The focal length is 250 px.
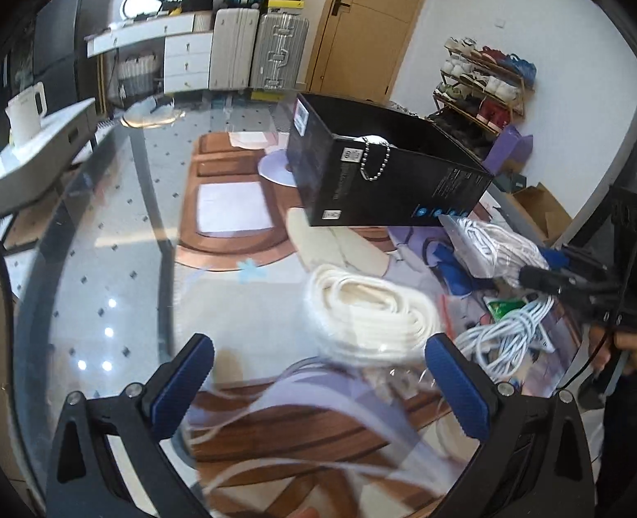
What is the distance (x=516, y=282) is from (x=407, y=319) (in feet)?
0.405

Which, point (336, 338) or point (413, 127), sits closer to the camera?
point (336, 338)

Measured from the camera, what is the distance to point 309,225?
195mm

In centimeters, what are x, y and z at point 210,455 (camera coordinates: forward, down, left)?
(8.3, 9.2, 5.1)

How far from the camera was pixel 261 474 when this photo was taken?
0.083m

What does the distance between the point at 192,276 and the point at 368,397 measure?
126 millimetres

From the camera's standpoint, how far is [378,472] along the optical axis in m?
0.092

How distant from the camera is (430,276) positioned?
0.626 feet

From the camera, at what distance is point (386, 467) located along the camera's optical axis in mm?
94

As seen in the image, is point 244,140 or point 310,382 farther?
point 244,140

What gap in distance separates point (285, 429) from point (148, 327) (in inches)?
3.72

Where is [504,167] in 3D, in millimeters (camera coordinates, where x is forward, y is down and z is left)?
(1115, -543, -1086)

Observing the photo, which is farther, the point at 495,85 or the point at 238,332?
the point at 495,85

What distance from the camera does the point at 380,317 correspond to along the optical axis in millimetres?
129

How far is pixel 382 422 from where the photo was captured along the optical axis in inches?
4.42

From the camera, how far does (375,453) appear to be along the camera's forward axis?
0.100 metres

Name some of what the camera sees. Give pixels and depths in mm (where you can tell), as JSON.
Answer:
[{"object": "bead chain", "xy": [375, 161]}, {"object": "kettle", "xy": [25, 116]}, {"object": "box", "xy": [383, 182], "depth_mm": 176}]

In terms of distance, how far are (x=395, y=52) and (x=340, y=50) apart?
586mm
